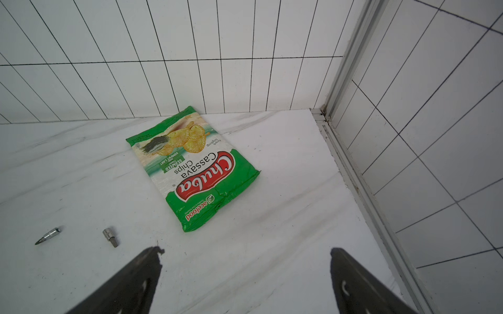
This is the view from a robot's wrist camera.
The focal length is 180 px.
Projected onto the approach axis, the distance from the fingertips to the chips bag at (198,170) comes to 26 cm.
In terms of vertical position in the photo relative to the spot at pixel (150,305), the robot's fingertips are further up.
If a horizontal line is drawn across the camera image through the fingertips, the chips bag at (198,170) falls above it.
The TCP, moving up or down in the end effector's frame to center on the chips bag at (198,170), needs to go 11 cm down.
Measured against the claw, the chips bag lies left.
